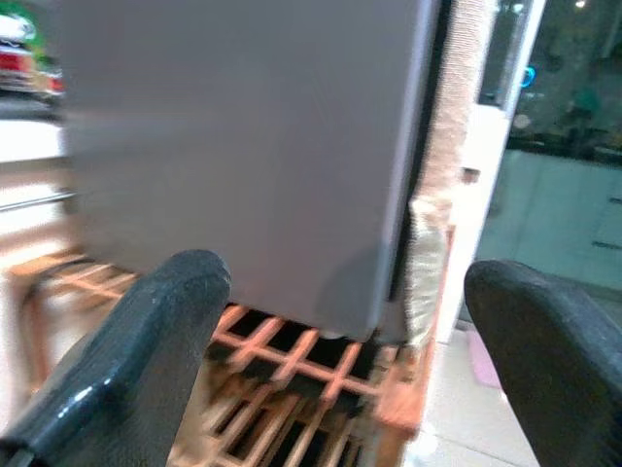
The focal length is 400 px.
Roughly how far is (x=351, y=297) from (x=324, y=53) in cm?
22.4

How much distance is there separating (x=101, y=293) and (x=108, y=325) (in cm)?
46.2

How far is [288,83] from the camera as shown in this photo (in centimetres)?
34.8

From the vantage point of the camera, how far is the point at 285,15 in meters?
0.330

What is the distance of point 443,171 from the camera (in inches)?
12.99

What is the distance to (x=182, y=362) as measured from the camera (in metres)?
0.074

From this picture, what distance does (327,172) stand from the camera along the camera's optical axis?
36.0cm

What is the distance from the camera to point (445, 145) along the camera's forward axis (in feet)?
1.058

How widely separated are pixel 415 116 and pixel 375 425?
27.0 cm

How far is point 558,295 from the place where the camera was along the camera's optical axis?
7.2 cm

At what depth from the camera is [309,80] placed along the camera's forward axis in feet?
1.113

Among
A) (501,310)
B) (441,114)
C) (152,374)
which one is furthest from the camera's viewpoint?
(441,114)

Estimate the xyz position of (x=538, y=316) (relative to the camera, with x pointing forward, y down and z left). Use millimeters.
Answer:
(73, 16, -43)

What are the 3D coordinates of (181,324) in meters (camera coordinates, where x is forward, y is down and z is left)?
(0.071, 0.016, 0.023)

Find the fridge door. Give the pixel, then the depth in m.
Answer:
[243,146], 0.385 m

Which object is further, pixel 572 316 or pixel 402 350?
pixel 402 350

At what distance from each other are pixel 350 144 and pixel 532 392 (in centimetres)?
29.0

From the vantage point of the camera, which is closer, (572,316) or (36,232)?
(572,316)
